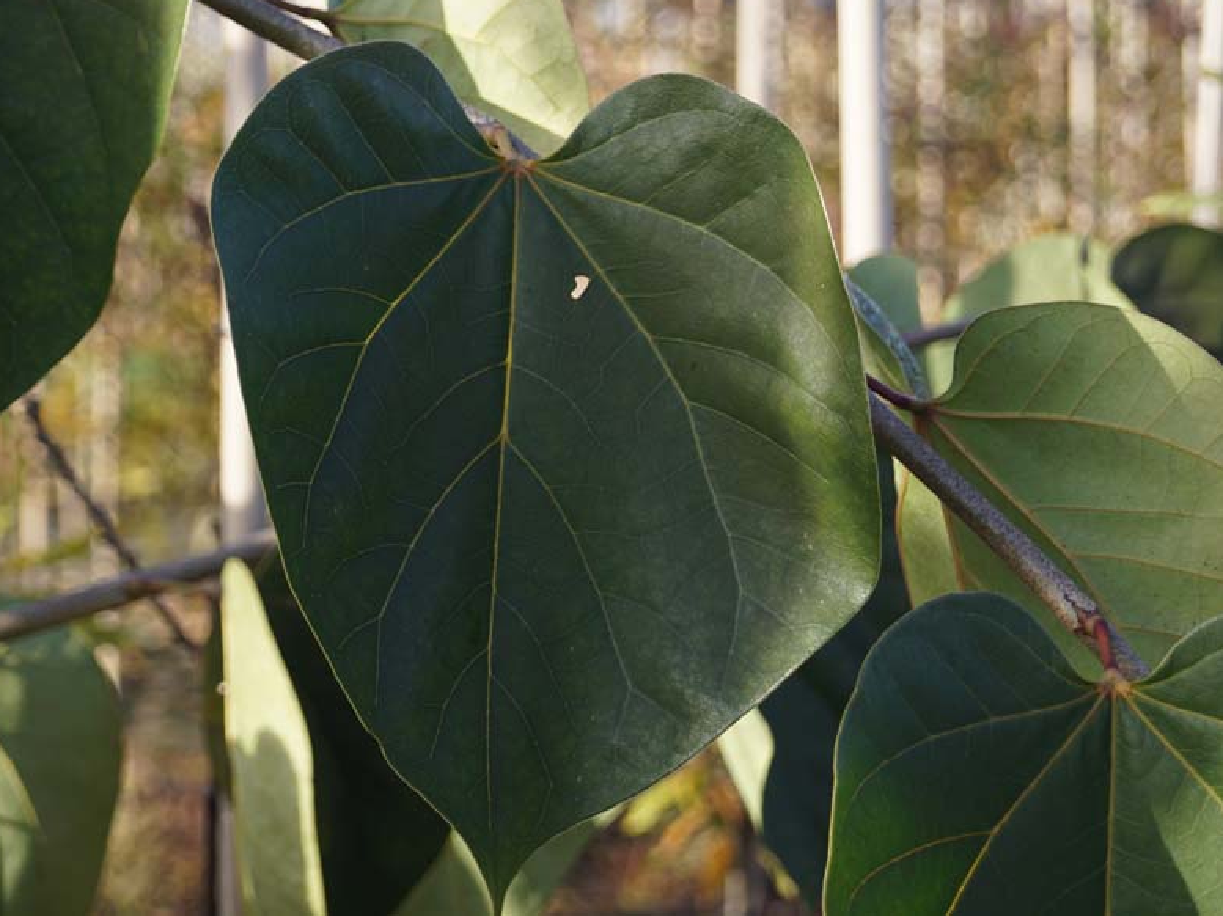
Question: Grasp planning: width of the heart-shaped leaf seen at (544, 429), in centimetres?
Answer: 10 cm

Question: How far are the heart-shaped leaf seen at (544, 429) and the pale green leaf seen at (1123, 473) from each other, in centimetres?
Answer: 10 cm

Question: How far is the heart-shaped leaf seen at (544, 429) from where the picture was taken, in centimetres?
Answer: 32 cm

